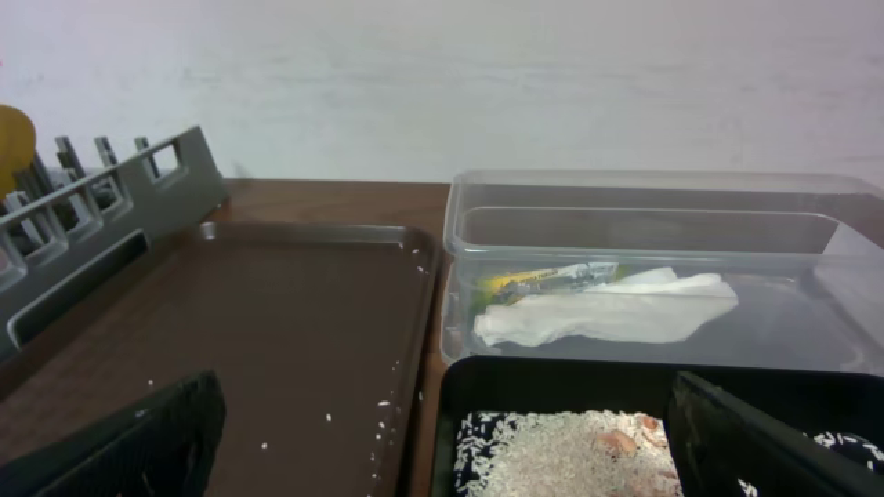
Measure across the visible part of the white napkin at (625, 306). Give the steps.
Real size ≈ 19.0 cm
Edge pixels: (486, 309), (736, 304)
Apparent size = √((736 − 486)² + (309 − 304)²) = 250 px
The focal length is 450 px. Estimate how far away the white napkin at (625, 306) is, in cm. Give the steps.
Distance = focal length × real size / apparent size = 450 × 19.0 / 250 = 34.2 cm
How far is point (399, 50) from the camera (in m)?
0.547
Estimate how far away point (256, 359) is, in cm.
33.5
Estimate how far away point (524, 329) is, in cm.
33.0
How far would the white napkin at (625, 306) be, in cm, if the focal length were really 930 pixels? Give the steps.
Distance = focal length × real size / apparent size = 930 × 19.0 / 250 = 70.7 cm
